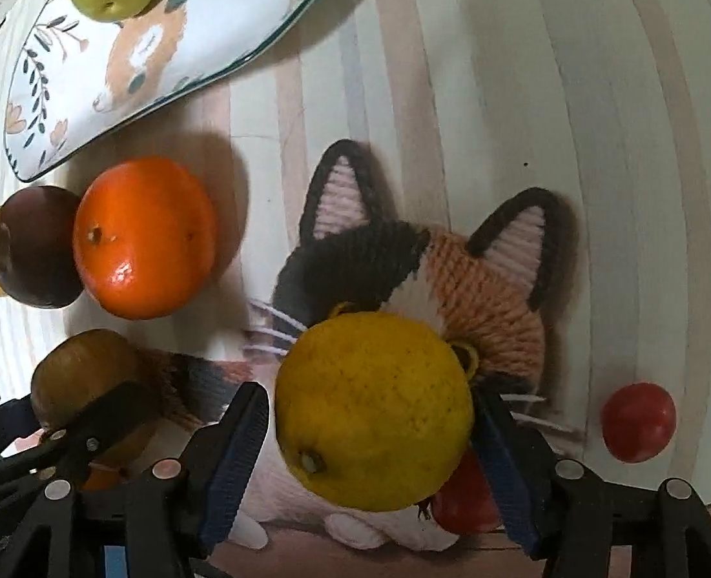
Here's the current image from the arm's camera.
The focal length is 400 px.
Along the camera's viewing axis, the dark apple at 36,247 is 5.7 in out.
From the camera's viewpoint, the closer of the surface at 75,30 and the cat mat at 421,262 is the cat mat at 421,262.
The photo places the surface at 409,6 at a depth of 4.6 in.
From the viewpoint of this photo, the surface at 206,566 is 7.6 in away.
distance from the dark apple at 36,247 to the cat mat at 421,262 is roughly 6.8 in
